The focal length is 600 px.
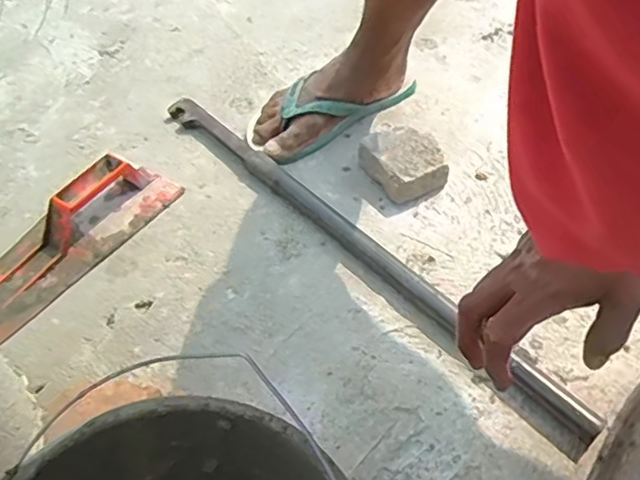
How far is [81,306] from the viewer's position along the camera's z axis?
1.735 ft

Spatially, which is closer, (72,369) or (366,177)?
(72,369)

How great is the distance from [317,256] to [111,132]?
11.76 inches

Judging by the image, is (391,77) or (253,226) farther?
(391,77)

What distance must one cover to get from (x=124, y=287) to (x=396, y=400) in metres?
0.261

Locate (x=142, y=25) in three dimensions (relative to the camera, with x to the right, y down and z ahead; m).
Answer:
(-0.249, -0.301, 0.842)

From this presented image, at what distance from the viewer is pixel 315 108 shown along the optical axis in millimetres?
656

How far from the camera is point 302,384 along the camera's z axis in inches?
18.46

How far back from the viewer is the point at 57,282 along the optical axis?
54.3 centimetres

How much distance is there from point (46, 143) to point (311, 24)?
1.281ft

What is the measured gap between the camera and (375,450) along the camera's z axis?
0.434 metres

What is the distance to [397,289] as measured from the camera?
1.748ft

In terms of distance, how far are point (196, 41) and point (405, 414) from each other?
0.589m

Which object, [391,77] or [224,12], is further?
[224,12]

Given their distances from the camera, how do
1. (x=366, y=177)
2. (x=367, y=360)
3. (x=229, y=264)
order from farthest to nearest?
(x=366, y=177) > (x=229, y=264) > (x=367, y=360)

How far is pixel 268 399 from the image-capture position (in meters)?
0.461

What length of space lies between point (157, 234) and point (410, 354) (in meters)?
0.270

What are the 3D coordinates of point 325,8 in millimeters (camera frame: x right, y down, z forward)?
(8, -340, 881)

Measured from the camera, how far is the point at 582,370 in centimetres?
47.3

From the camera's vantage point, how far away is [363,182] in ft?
2.035

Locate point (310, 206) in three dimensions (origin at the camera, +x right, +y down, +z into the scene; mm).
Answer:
(-9, -32, 581)

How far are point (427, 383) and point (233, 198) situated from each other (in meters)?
0.278

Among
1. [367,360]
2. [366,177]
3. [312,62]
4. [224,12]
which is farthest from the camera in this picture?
[224,12]
